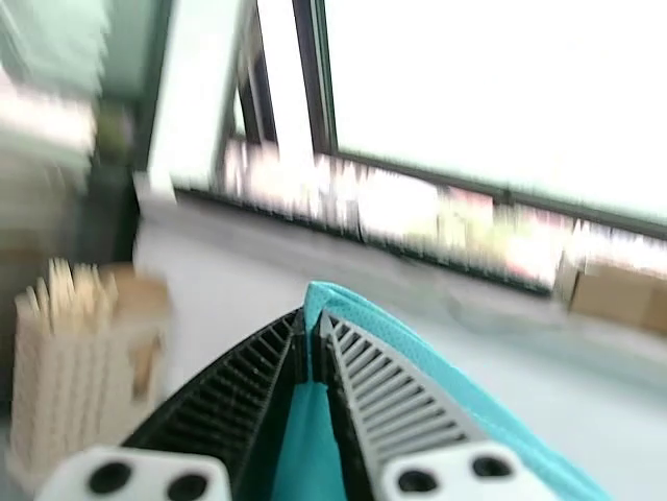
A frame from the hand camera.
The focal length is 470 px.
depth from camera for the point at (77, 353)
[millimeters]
420 mm
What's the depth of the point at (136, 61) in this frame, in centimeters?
54 cm
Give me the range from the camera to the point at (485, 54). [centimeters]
56 cm
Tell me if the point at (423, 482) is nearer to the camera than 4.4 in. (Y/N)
Y
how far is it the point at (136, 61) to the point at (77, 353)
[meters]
0.33 m
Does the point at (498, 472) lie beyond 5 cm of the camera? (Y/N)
Y
